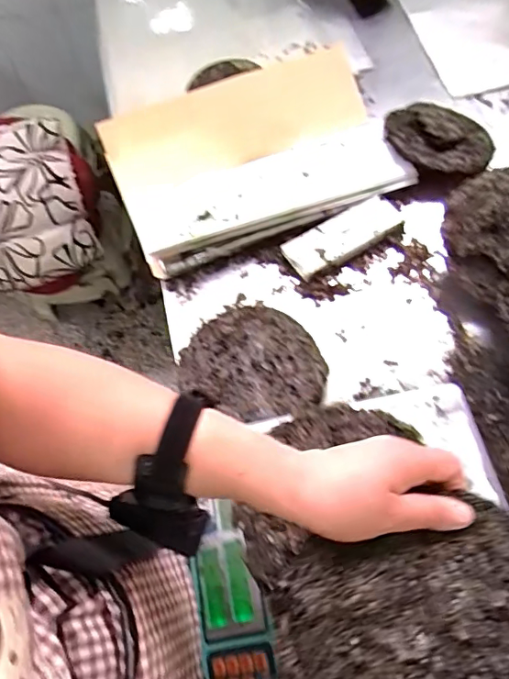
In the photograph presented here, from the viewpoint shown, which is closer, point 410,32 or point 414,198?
point 414,198

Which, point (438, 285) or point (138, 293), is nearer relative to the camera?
point (438, 285)

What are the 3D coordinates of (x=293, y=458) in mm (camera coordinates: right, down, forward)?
(26, 80, 345)

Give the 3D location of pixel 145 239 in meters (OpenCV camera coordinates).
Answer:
(-0.169, -0.154, 0.802)

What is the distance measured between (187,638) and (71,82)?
5.422 feet

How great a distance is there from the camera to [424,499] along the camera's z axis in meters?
0.348

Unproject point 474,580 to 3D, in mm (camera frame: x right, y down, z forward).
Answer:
(141, 154, 327)

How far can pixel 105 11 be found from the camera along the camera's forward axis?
3.992 feet

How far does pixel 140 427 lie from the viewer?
337 millimetres

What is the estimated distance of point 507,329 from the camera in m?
0.718

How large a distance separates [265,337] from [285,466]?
41.8 cm

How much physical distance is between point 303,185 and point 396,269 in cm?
21.0

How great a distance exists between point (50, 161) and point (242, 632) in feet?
3.450

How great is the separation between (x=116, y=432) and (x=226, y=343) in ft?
1.388

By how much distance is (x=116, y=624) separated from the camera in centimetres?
32.6

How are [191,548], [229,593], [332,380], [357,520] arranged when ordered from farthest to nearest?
[332,380]
[229,593]
[191,548]
[357,520]

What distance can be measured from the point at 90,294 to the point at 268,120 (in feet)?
2.421

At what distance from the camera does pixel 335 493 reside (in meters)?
0.336

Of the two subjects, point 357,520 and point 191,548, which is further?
point 191,548

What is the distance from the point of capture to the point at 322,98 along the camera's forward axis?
955 millimetres

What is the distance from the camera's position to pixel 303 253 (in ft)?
2.719

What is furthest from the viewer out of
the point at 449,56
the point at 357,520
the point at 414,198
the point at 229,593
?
the point at 449,56

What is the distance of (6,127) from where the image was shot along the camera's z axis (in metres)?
1.153
